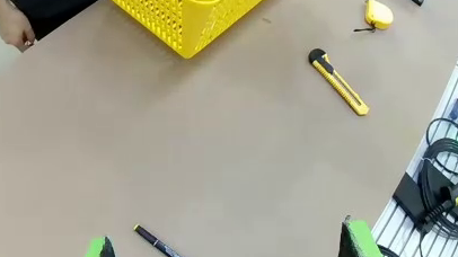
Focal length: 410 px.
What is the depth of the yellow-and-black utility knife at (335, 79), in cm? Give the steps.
True size ~ 14.3 cm
Endpoints: (312, 50), (363, 115)
Size in pixels = sqrt((363 - 312)**2 + (115 - 50)**2) = 83 px
Depth = focal length * true size / size in pixels = 410 * 14.3 / 83 = 70.6 cm
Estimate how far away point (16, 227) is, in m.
0.499
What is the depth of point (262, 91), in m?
0.652
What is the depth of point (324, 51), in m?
0.695
